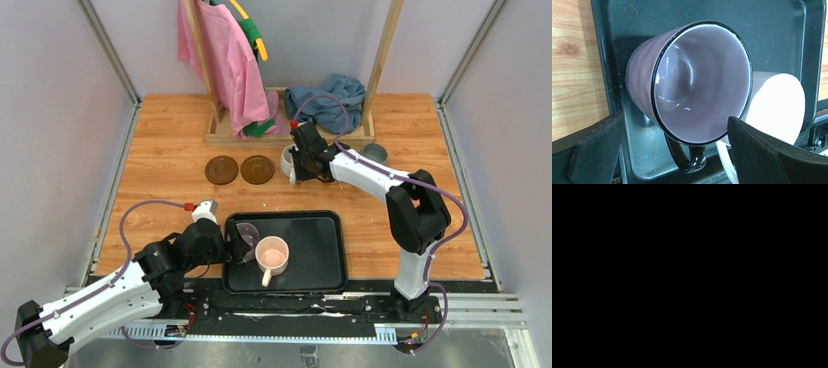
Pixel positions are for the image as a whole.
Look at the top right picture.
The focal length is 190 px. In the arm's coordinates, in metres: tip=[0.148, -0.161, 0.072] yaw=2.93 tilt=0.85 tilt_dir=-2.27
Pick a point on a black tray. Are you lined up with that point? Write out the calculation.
Black tray: at (770, 17)
Where the gripper would land if it went straight down: (647, 104)
Error right in the image ≈ 0.184 m
Error up in the image ≈ 0.115 m
Image right, in the arm's axes = (cos(yaw), sin(yaw)) = (cos(2.93), sin(2.93)) = (-0.978, 0.210)
Image up, in the arm's axes = (-sin(yaw), cos(yaw)) = (-0.210, -0.978)
Move = error right · image right + error up · image up = 0.184 · (-0.978, 0.210) + 0.115 · (-0.210, -0.978) = (-0.204, -0.074) m
Target = tip + move = (0.148, -0.161) + (-0.204, -0.074) = (-0.056, -0.235) m
Distance to move = √((-0.204)² + (-0.074)²) = 0.217 m
Lined up (within 0.02 m)? 0.217 ≥ 0.02, so no
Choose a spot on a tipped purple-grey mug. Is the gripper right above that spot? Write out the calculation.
Tipped purple-grey mug: at (697, 85)
Where the gripper would land if it went straight down: (647, 104)
Error right in the image ≈ 0.050 m
Error up in the image ≈ 0.022 m
Image right, in the arm's axes = (cos(yaw), sin(yaw)) = (cos(2.93), sin(2.93)) = (-0.978, 0.210)
Image up, in the arm's axes = (-sin(yaw), cos(yaw)) = (-0.210, -0.978)
Move = error right · image right + error up · image up = 0.050 · (-0.978, 0.210) + 0.022 · (-0.210, -0.978) = (-0.054, -0.011) m
Target = tip + move = (0.148, -0.161) + (-0.054, -0.011) = (0.094, -0.172) m
Distance to move = √((-0.054)² + (-0.011)²) = 0.055 m
Lined up (within 0.02 m)? 0.055 ≥ 0.02, so no
